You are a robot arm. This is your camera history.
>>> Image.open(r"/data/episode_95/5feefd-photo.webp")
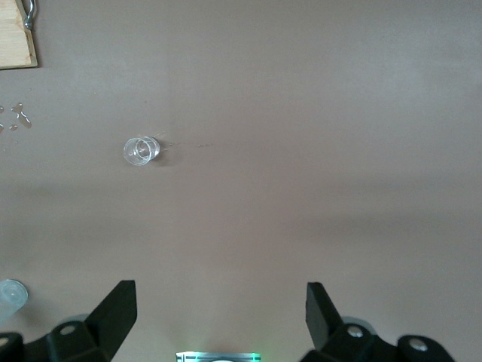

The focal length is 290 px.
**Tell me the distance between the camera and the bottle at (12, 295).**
Looks like 24.7 inches.

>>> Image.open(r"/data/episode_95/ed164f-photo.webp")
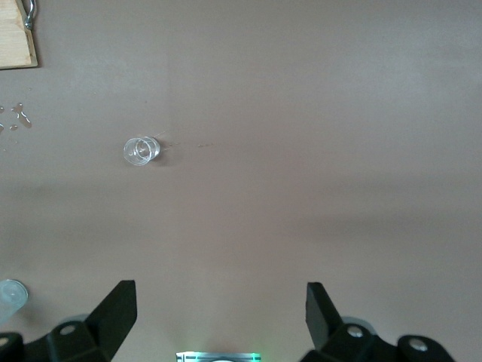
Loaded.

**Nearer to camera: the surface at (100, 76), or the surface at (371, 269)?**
The surface at (100, 76) is nearer the lens.

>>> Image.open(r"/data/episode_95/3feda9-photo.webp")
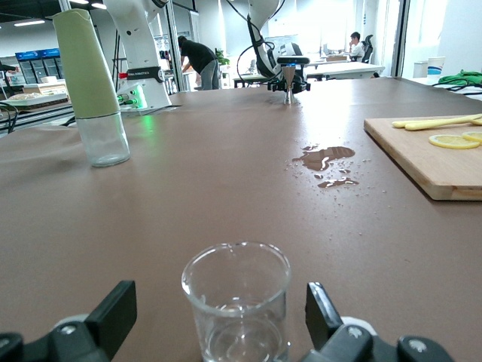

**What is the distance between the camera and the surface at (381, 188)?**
That's 13.1 inches.

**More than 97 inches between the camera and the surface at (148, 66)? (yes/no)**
no

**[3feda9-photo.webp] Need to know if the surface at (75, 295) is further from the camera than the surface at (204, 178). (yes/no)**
no

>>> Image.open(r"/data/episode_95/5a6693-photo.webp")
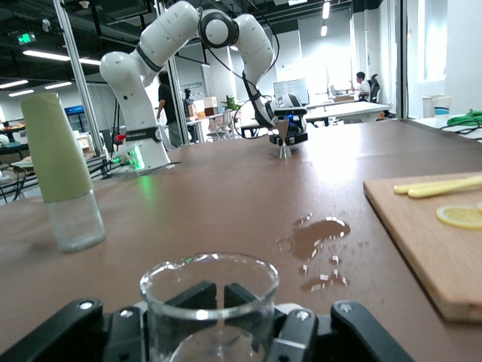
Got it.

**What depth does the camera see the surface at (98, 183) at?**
Close to 38.3 inches.

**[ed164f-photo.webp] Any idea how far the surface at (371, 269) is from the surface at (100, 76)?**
About 26.3 inches, straight-line.

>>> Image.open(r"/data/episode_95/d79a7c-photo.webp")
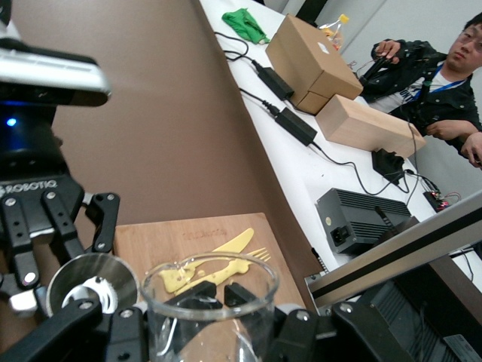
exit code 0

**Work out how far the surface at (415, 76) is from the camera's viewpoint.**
The depth is 51.3 inches.

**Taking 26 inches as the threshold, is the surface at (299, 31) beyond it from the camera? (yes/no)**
yes

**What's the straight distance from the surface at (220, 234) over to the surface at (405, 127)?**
Approximately 30.9 inches.

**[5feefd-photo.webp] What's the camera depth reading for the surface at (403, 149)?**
Roughly 22.1 inches.

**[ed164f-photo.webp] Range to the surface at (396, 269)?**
Depth: 24.5 inches.

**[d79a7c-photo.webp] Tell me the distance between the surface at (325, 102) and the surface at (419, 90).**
approx 31.6 inches

